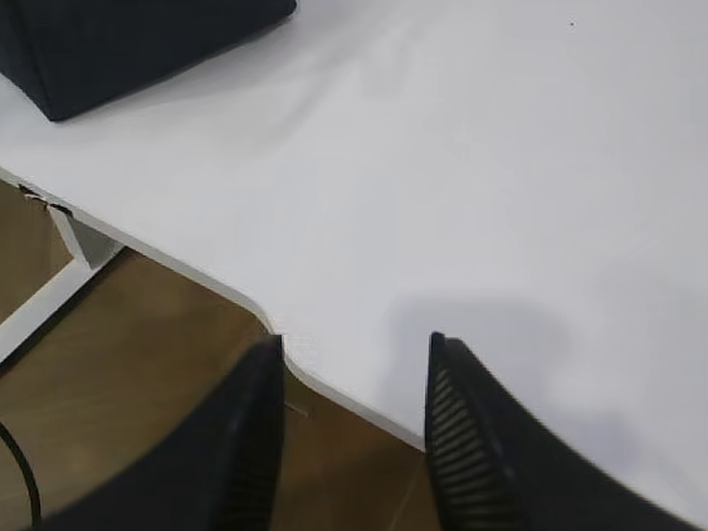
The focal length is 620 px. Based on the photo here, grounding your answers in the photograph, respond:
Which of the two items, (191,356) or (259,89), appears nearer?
(259,89)

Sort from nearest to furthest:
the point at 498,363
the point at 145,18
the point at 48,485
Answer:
1. the point at 498,363
2. the point at 145,18
3. the point at 48,485

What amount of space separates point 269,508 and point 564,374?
0.285 m

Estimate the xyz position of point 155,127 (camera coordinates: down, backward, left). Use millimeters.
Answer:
(-103, -460, 148)

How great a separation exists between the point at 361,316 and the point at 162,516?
0.309 meters

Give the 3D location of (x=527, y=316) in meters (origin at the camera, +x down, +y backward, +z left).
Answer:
(0.031, -0.379, -0.107)

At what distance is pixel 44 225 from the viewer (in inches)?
55.06

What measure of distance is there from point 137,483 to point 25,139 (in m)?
0.441

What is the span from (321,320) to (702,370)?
8.85 inches

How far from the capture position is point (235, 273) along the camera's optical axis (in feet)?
1.276

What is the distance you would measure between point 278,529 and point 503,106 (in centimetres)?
85.1

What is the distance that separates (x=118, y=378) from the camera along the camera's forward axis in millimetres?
1194

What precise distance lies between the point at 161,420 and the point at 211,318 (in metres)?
0.225

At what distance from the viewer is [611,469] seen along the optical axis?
1.069 feet

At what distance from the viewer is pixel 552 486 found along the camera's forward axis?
72mm

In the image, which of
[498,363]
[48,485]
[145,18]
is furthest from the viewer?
[48,485]

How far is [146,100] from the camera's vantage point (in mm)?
479

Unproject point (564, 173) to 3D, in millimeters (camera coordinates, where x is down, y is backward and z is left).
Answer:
(-68, -454, -155)

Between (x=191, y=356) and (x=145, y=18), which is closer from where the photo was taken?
(x=145, y=18)

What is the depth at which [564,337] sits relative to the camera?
0.372m

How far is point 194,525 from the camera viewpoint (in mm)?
65

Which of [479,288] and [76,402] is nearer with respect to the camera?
[479,288]

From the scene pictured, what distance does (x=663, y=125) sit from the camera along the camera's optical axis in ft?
1.606
